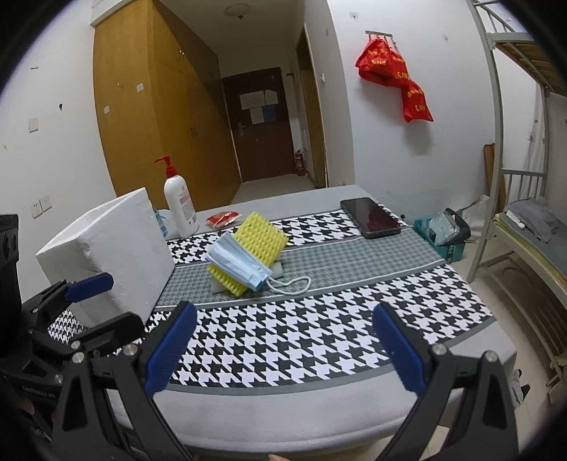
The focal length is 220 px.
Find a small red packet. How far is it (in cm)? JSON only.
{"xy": [217, 221], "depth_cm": 48.0}
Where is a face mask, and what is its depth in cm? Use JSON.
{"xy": [225, 253], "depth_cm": 28.3}
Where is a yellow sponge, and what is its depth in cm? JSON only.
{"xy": [260, 237], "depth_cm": 30.9}
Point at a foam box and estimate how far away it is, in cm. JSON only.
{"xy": [119, 239], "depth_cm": 23.0}
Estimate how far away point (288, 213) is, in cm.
50.5
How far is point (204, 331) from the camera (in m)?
0.241
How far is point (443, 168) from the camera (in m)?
1.276
